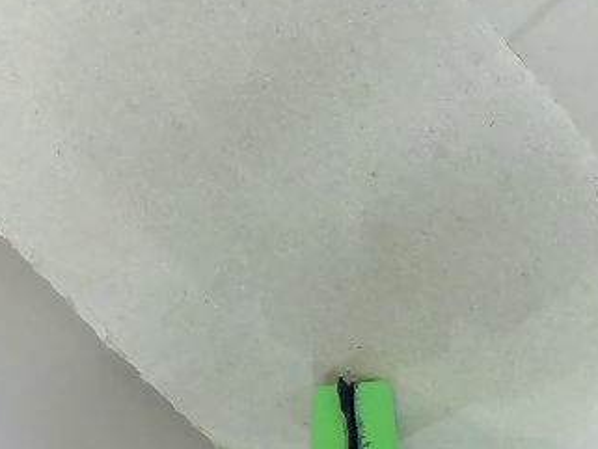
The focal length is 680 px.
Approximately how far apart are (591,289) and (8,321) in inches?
8.29

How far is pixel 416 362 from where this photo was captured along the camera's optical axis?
0.143 meters

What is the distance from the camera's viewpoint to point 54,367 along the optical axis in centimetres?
24.9

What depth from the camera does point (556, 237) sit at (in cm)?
12.2

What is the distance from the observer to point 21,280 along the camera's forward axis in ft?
0.792

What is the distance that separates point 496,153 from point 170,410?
0.181 m

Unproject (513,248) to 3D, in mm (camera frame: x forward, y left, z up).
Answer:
(126, -41, -5)

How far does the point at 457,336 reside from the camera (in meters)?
0.137

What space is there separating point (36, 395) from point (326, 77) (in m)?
0.195

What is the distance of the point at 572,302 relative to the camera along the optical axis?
126 millimetres

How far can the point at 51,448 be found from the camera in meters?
0.258

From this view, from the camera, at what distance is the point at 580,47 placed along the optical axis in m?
0.222

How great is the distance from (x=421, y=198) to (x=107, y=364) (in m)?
0.166

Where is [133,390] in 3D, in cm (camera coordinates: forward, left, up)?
(25.1, 6.4, -6.4)

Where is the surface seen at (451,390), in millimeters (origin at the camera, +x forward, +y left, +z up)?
(143, -34, -36)

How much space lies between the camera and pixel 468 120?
0.389ft
